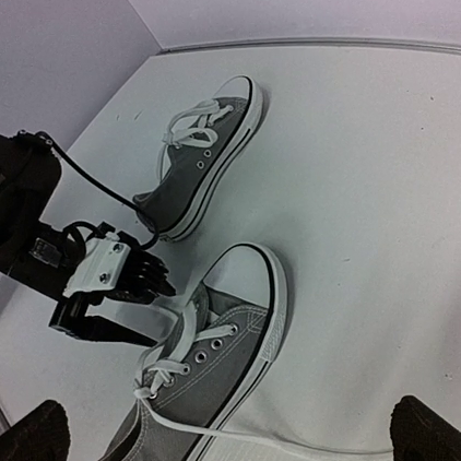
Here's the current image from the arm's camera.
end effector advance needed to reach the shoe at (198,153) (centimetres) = 35.4
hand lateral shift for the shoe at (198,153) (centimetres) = left by 3.8
